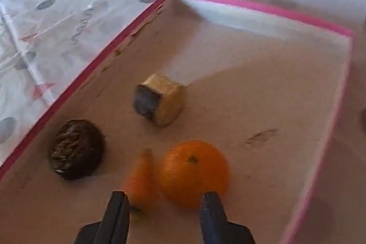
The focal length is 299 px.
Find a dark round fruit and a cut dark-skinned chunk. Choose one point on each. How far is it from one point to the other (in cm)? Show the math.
Dark round fruit: pixel (77, 148), depth ≈ 19.8 cm
Cut dark-skinned chunk: pixel (159, 99), depth ≈ 19.7 cm
Gap in the image plane ≈ 6.6 cm
Depth gap = 19.8 − 19.7 = 0.1 cm
Distance = √(gap in the image plane² + depth gap²) = √(6.6² + 0.1²) = 6.6 cm
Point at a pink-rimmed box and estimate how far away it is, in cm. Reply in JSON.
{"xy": [330, 121], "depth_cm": 16.2}
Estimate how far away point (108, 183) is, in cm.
20.2
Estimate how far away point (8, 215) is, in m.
0.20
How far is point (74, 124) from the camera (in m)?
0.21
